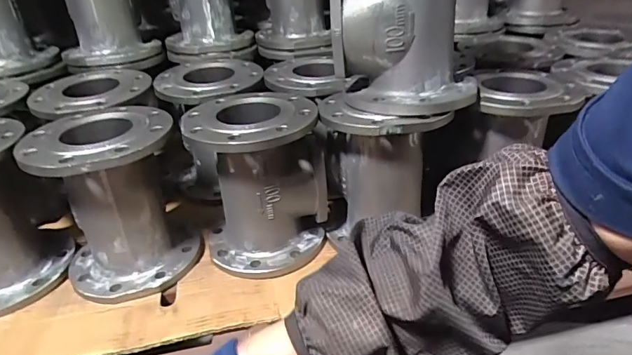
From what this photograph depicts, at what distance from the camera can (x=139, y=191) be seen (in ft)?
2.117

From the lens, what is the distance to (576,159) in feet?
0.729

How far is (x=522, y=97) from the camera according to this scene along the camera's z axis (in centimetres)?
65.1

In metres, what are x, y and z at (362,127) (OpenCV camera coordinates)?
(0.067, -0.072, 0.605)

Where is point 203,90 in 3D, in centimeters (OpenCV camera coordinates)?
(-20.4, -15.9, 76.2)

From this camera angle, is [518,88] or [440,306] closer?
[440,306]

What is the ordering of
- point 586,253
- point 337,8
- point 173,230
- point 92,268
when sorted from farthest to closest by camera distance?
point 173,230 > point 92,268 > point 337,8 > point 586,253

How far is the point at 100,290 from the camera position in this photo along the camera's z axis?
655 mm

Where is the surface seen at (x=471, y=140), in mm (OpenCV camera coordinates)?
(274, -65, 745)

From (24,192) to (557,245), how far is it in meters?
0.856

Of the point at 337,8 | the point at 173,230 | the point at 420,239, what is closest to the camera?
the point at 420,239

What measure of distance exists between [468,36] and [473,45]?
0.169 feet

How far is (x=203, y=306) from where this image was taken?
0.639 meters

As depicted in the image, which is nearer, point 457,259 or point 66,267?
point 457,259

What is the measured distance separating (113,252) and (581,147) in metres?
0.649

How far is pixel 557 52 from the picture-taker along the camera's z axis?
34.30 inches

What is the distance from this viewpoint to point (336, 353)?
27.3cm

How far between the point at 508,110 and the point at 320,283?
1.553 feet

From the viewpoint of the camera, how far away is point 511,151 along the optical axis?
27.0 cm

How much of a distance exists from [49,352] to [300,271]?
37.3 centimetres

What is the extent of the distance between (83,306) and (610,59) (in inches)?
40.31

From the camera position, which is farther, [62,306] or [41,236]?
[41,236]

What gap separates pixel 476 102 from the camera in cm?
64.7
